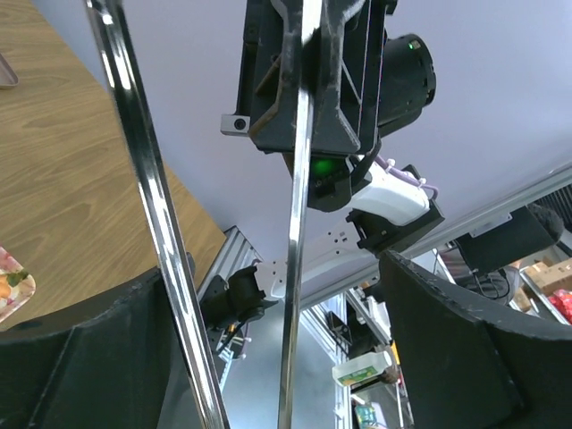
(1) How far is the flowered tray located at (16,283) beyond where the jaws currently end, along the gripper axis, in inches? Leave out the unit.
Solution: 5
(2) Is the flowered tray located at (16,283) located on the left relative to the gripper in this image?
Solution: yes
